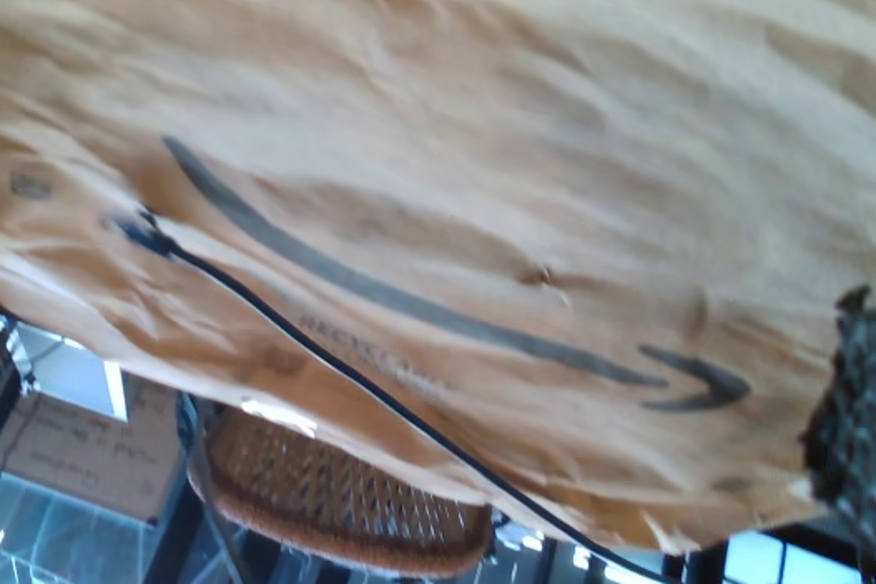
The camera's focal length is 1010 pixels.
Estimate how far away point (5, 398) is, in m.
2.180
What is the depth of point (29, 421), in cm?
252.2
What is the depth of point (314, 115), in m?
0.334
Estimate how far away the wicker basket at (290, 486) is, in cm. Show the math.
Actual span ≈ 48.0 cm
Edge pixels: (208, 456), (480, 560)
Apparent span = √((480 - 208)² + (560 - 456)²) = 291 px
Depth = focal length × actual span / apparent span = 1010 × 48.0 / 291 = 166.6 cm
